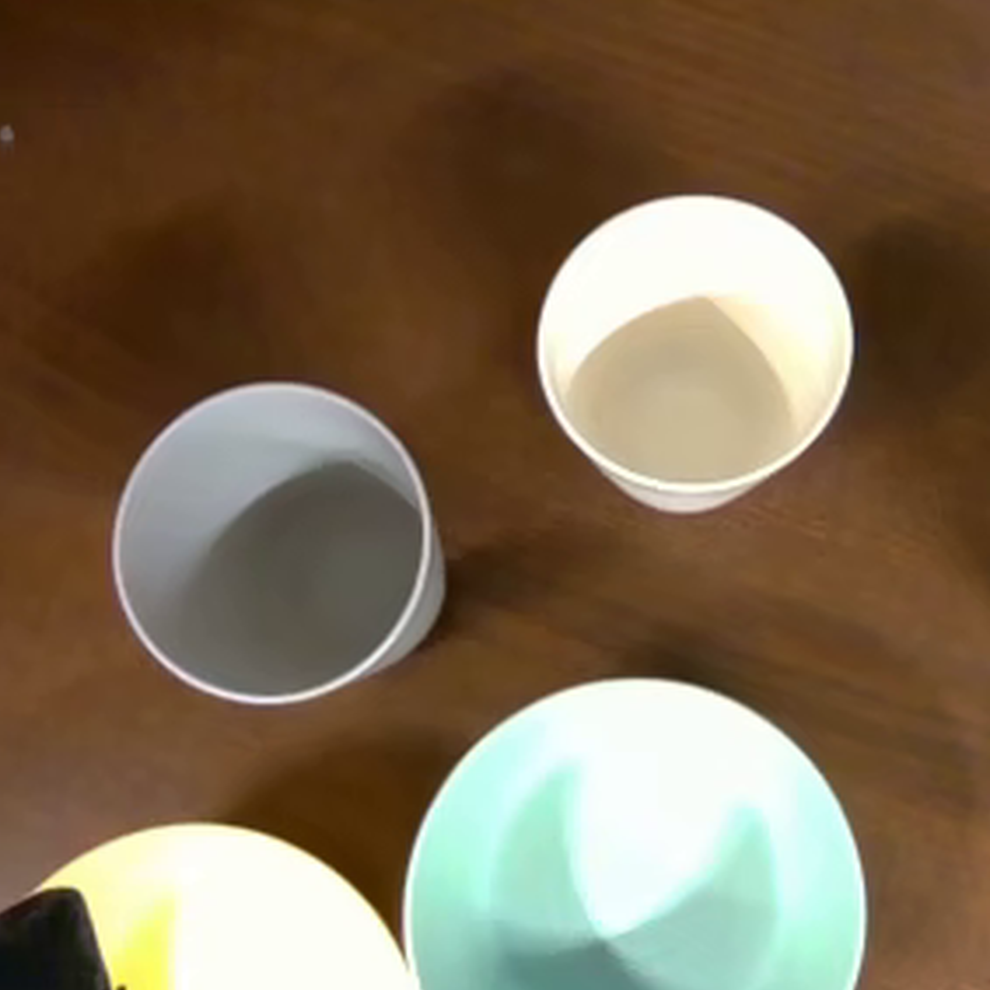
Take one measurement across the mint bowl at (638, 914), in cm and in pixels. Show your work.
Real span ≈ 12.1 cm
Opposite edges: (404, 916), (862, 916)
Apparent span = 862 - 404 = 458 px
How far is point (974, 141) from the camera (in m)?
0.383
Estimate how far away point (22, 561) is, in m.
0.358
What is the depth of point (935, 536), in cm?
36.0
